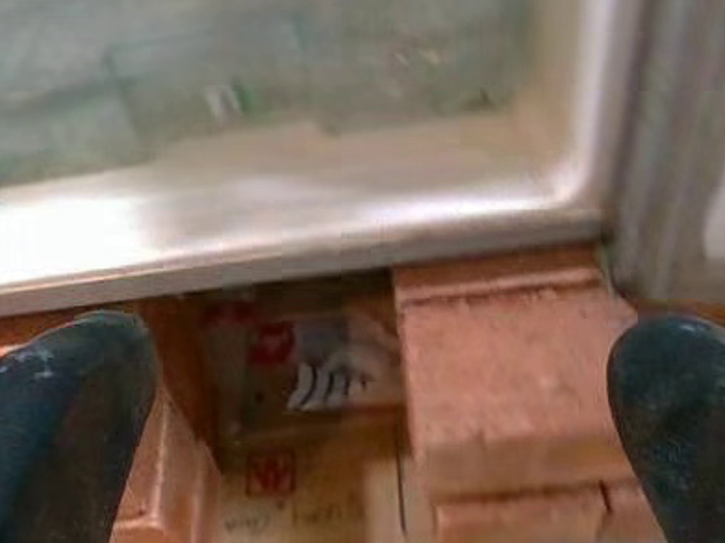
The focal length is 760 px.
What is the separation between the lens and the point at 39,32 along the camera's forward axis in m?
0.40

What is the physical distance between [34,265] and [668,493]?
395 millimetres

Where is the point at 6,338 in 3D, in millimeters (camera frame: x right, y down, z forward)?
(-211, 40, 442)

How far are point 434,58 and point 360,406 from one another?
275mm

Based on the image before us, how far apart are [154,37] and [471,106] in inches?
7.06

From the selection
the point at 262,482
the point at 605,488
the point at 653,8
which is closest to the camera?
the point at 653,8

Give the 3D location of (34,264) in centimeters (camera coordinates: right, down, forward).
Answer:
(-18.4, -0.4, 41.9)

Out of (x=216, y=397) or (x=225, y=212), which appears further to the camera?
(x=216, y=397)

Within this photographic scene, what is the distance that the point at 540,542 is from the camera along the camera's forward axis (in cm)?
40.1

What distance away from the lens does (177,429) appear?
1.610 ft

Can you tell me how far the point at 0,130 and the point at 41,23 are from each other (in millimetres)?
75

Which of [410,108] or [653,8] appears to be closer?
[653,8]

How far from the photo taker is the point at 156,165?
45.7 centimetres

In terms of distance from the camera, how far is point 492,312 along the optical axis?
0.39 m

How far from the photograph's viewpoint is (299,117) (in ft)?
1.46

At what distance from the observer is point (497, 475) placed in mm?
355

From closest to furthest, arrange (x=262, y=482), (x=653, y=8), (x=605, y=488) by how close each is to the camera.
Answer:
(x=653, y=8)
(x=605, y=488)
(x=262, y=482)

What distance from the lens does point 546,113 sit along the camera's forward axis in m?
0.41

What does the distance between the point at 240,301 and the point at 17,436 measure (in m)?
0.63

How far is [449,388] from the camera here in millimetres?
358

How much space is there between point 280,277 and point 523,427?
0.16m

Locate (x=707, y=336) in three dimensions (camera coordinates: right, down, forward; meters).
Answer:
(0.043, 0.008, 0.094)

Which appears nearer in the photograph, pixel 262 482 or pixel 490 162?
pixel 490 162
